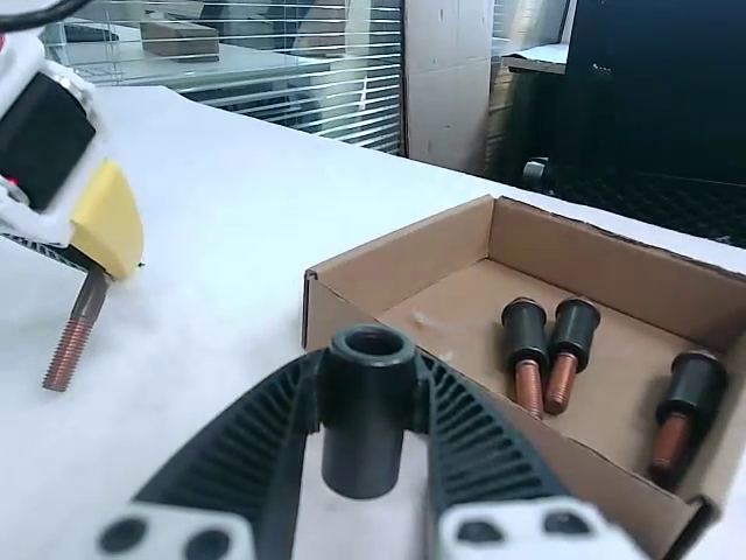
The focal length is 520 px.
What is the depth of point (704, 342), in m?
0.265
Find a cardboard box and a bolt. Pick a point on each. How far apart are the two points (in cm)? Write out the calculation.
Cardboard box: pixel (451, 268), depth ≈ 30.1 cm
Bolt: pixel (91, 296), depth ≈ 20.9 cm
Offset in the image plane ≈ 15.5 cm
Depth offset = 30.1 − 20.9 = 9.2 cm
Straight-line distance = √(offset in the image plane² + depth offset²) = √(15.5² + 9.2²) = 18.0 cm
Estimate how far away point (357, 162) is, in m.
0.429
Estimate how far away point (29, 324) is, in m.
0.229
